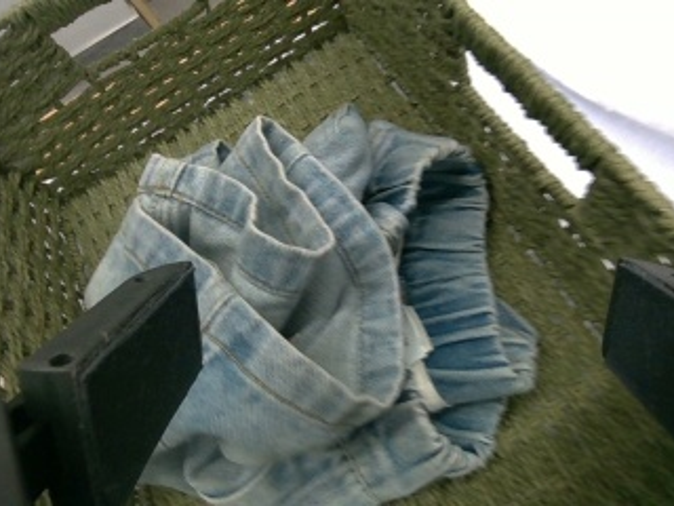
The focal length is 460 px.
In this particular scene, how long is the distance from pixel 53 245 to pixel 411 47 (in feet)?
0.817

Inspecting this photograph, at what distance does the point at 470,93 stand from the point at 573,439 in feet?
0.553

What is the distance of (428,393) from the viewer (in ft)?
0.620

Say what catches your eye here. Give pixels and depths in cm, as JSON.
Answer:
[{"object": "crumpled denim shorts", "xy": [329, 317], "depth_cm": 17.9}]

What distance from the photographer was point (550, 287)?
0.230 m

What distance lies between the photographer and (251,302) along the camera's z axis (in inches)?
6.46

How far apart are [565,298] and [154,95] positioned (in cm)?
27.7

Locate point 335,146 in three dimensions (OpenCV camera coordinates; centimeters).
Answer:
(0.0, -4.6, 20.0)

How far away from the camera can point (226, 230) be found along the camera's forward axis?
0.175 metres

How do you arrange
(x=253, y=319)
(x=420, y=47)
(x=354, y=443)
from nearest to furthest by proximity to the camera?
(x=253, y=319), (x=354, y=443), (x=420, y=47)

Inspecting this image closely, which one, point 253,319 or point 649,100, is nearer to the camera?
point 253,319

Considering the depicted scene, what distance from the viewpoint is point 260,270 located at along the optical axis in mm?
163

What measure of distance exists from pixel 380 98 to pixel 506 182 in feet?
0.374

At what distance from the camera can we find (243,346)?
0.160 meters

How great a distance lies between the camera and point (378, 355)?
6.95 inches

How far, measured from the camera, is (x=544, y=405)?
8.41 inches

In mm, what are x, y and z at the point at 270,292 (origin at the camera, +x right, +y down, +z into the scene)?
(-23, 14, 164)
